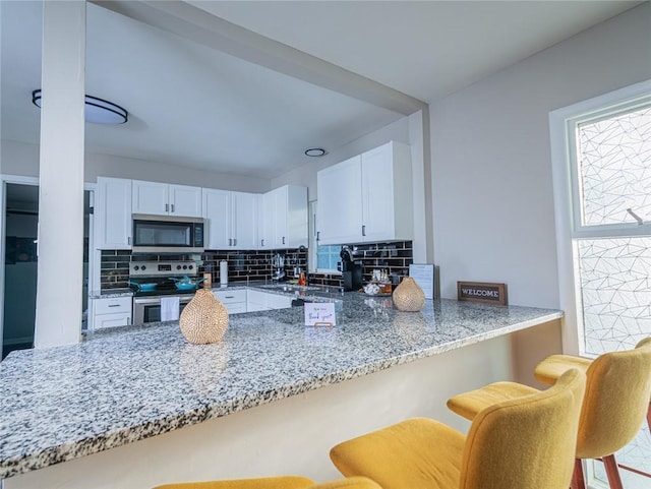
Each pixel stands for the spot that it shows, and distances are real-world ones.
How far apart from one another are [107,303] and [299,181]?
2.57 meters

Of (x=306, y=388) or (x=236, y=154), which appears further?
(x=236, y=154)

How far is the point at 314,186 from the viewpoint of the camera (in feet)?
13.3

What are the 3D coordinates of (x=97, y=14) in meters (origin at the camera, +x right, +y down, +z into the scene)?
(-1.15, -1.16, 1.64)

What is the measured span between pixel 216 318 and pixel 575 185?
6.72 feet

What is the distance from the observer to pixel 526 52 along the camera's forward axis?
1992 mm

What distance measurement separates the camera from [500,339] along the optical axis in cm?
198

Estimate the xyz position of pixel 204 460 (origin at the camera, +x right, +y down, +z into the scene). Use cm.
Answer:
(-35, 63, 95)

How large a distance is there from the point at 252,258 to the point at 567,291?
3893 mm

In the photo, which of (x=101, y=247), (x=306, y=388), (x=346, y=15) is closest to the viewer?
(x=306, y=388)

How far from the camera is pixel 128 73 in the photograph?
2.16 metres

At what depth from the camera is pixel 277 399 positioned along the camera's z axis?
822 millimetres

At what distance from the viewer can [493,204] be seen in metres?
2.22

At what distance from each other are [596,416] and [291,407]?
935 millimetres

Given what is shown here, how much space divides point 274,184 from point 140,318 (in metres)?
2.57

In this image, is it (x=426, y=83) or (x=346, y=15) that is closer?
(x=346, y=15)

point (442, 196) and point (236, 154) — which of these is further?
point (236, 154)

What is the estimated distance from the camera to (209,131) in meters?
3.15

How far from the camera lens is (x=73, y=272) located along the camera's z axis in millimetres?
1289

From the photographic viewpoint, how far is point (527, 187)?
2.04 metres

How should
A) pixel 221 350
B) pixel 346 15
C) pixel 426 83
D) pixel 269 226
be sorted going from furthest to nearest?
pixel 269 226
pixel 426 83
pixel 346 15
pixel 221 350

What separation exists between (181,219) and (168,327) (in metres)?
2.75

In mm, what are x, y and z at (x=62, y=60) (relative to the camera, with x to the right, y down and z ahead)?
(-1060, -742, 1311)
